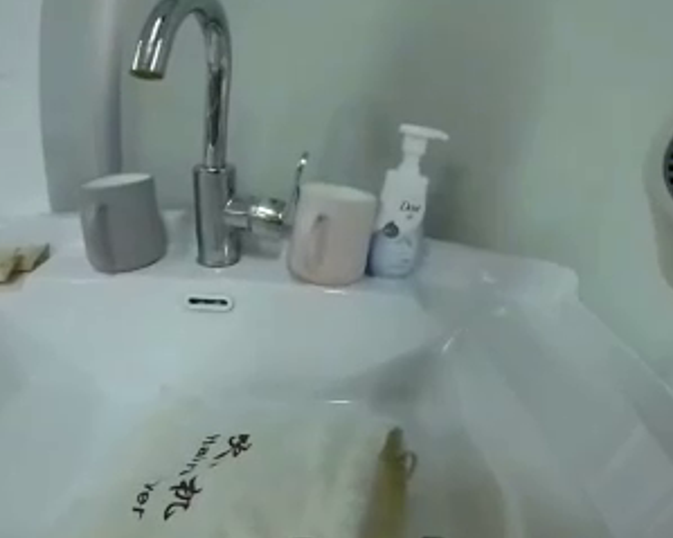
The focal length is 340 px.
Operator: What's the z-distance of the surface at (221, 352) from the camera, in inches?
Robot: 14.4 in
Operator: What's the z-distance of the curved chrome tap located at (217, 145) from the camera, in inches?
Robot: 13.8 in
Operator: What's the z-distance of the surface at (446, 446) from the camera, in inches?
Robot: 12.3 in
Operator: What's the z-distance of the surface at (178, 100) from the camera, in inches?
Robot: 21.0 in
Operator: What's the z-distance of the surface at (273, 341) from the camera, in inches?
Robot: 14.5 in
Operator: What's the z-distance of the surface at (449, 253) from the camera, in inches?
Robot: 18.3 in
